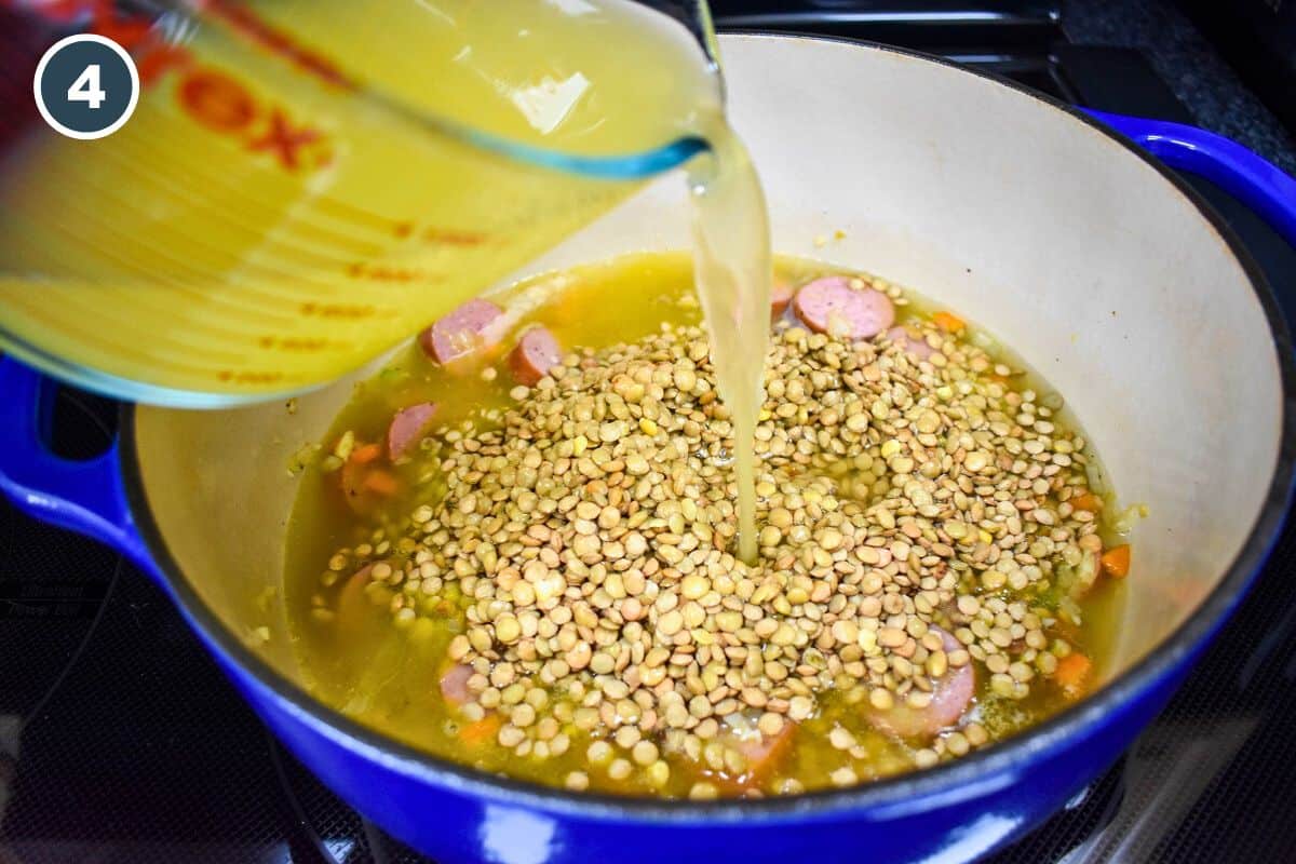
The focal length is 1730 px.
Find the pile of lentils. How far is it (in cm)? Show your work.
Position in the image: (667, 578)
Endpoints: (336, 567), (1093, 515)
Size in the image = √((1093 - 336)² + (567 - 515)²) = 759 px
Physical size ≈ 18.3 cm
Distance = focal length · physical size / size in the image = 1730 · 18.3 / 759 = 41.7 cm
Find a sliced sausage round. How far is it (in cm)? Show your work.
Position in the image: (940, 703)
Endpoints: (896, 734), (971, 664)
Size in the image = √((971 - 896)² + (734 - 664)²) = 103 px
Physical size ≈ 2.3 cm
Distance = focal length · physical size / size in the image = 1730 · 2.3 / 103 = 38.6 cm
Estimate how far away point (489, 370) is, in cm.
48.3
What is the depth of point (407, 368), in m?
0.49
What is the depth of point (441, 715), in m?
0.40
